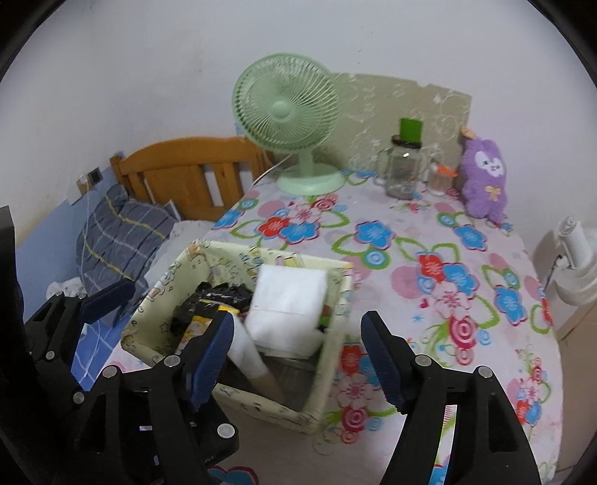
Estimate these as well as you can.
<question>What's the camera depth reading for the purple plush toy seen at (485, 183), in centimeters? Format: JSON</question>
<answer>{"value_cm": 38.2}</answer>
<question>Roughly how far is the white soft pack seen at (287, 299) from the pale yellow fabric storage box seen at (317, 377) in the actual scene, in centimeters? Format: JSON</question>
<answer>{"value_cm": 7.8}</answer>
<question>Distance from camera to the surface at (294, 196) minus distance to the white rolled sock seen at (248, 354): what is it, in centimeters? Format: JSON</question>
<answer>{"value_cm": 34.8}</answer>
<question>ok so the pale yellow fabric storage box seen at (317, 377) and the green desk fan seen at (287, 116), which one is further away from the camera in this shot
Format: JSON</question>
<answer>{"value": "green desk fan"}</answer>
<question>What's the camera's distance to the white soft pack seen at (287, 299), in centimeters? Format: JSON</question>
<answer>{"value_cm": 20.3}</answer>
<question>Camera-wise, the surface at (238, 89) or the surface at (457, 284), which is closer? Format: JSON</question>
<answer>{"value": "surface at (457, 284)"}</answer>
